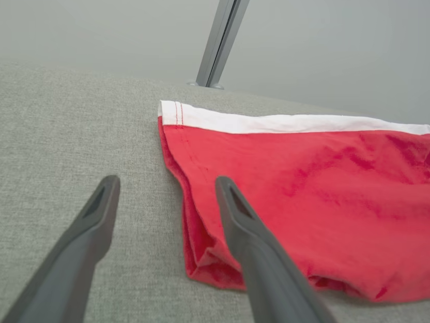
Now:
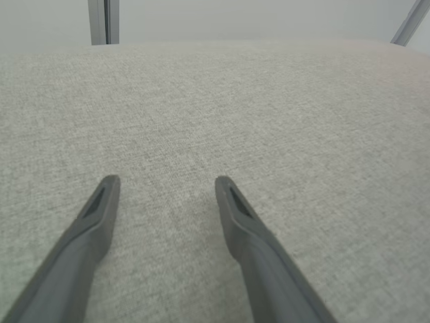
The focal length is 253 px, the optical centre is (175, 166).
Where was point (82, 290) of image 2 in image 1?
on the gripper
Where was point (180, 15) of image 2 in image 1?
[280, 71]
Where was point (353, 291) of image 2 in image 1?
out of view
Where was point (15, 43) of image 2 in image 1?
[140, 63]
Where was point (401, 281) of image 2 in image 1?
out of view
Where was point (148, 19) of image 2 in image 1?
[250, 69]
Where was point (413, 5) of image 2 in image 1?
out of view
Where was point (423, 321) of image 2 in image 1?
out of view
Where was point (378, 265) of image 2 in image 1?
out of view
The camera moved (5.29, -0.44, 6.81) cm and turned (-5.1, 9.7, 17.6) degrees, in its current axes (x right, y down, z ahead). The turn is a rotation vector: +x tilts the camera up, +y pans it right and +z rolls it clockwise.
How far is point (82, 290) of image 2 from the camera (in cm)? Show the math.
Match in image 1: it moves with the camera, so can't triangulate
Depth ~ 7.0 cm
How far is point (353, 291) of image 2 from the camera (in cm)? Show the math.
Match in image 1: out of view, so can't triangulate
Depth ~ 9.2 cm
